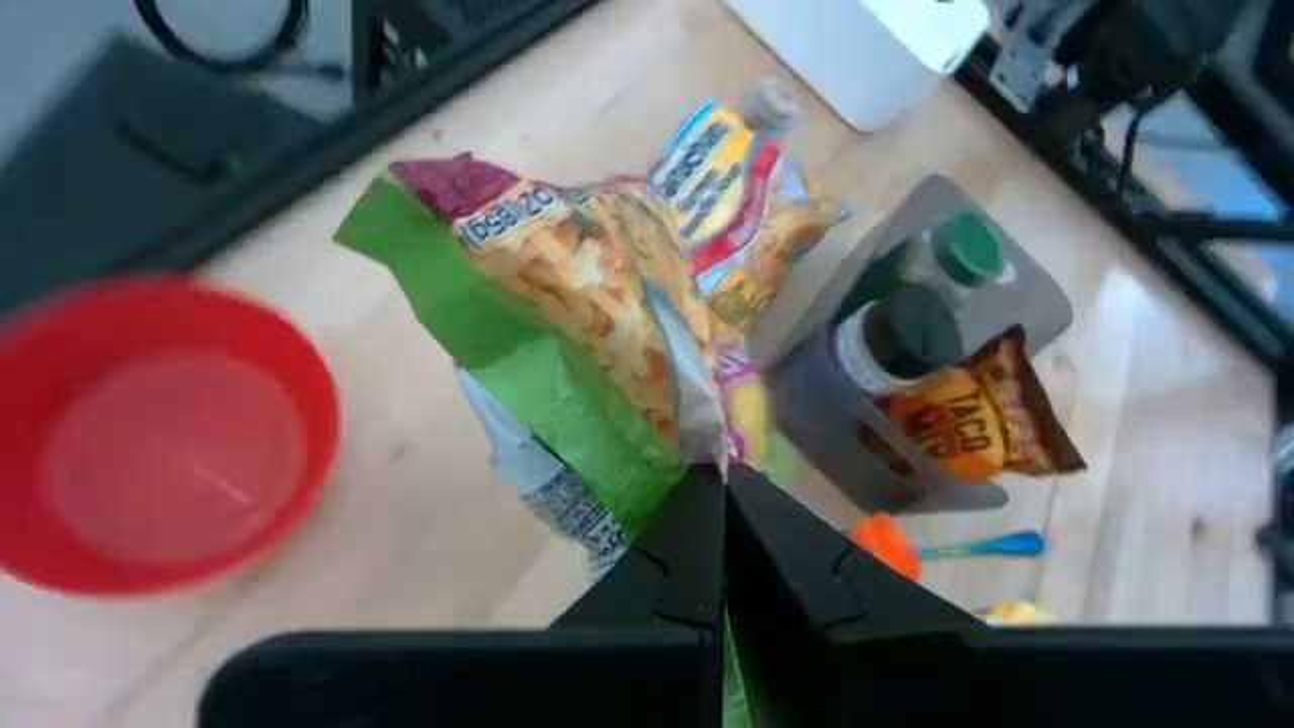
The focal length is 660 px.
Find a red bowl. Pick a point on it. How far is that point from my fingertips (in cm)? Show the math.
Where the fingertips would meet: pixel (712, 485), depth ≈ 11.0 cm
Red bowl: pixel (168, 433), depth ≈ 27.1 cm
Forward = object depth - fingertip depth = 27.1 - 11.0 = 16.1 cm
Right of the fingertips ≈ -21.2 cm
Down from the fingertips ≈ 0.7 cm
Straight-line distance = √(forward² + right² + down²) = √(16.1² + (-21.2)² + 0.7²) = 26.6 cm
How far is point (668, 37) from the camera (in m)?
0.491
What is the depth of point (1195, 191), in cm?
74.5
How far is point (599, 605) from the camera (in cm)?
6.2
